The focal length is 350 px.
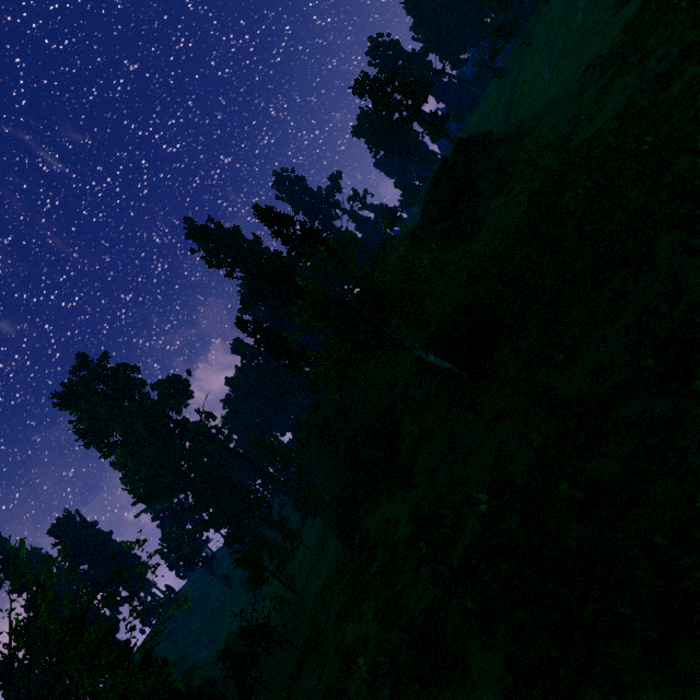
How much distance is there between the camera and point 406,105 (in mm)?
55000

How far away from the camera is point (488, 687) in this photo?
268 inches

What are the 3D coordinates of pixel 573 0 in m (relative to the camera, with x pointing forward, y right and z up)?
(41.34, 26.42, 41.28)

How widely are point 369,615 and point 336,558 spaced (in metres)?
19.3

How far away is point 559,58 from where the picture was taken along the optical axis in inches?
1608

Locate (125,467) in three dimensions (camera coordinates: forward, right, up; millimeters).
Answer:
(74750, -48004, -25111)

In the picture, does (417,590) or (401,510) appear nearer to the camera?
(417,590)

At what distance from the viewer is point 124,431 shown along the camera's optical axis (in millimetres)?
69812

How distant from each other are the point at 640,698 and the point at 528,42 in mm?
80282

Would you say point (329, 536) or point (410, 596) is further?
point (329, 536)

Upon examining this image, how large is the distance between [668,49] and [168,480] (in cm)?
9412

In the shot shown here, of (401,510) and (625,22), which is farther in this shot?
(625,22)

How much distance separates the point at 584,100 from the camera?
77.6ft

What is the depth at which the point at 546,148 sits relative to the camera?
2450 cm

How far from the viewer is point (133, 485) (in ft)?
248

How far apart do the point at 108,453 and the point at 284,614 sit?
2118 inches

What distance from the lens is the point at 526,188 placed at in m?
24.3

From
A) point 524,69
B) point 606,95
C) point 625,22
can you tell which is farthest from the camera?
point 524,69

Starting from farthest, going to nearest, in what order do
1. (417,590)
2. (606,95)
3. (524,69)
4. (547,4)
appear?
(547,4), (524,69), (606,95), (417,590)

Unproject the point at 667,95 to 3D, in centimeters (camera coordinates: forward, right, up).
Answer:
(1435, 1303, 1043)

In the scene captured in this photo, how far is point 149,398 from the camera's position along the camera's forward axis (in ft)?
244

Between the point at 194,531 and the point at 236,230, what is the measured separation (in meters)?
63.1

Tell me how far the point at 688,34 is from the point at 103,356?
95.5 meters
